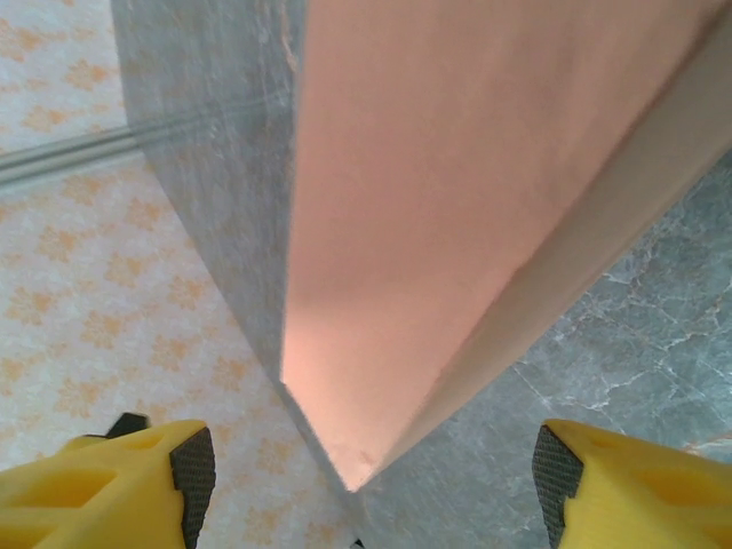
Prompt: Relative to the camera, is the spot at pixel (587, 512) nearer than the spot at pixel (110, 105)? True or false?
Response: True.

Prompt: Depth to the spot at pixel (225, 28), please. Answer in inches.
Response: 11 in.

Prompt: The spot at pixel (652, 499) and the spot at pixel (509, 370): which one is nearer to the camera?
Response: The spot at pixel (652, 499).

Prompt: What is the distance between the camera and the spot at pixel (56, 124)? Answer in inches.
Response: 24 in.

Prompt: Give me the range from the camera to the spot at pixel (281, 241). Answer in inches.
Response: 15 in.

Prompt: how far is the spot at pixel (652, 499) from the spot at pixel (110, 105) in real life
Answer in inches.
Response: 30 in.

